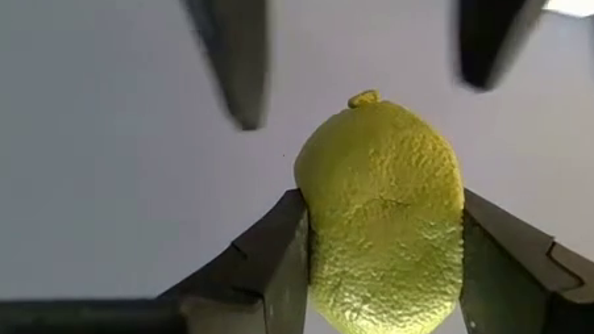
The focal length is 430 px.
- Is the spot at pixel 224,29 nearer to the camera than the spot at pixel 528,84, or the other way round?
- The spot at pixel 224,29.
- Is the spot at pixel 516,171 nearer to the camera than the yellow-green fruit at 381,217, or the other way round?
- The yellow-green fruit at 381,217.
- Is the spot at pixel 215,243 nearer to the camera than the spot at pixel 428,262, or the other way round?
- The spot at pixel 428,262.
- Please determine how far apart the spot at pixel 325,167 and the yellow-green fruit at 381,217 are. Give it in mm.
- About 17 mm.
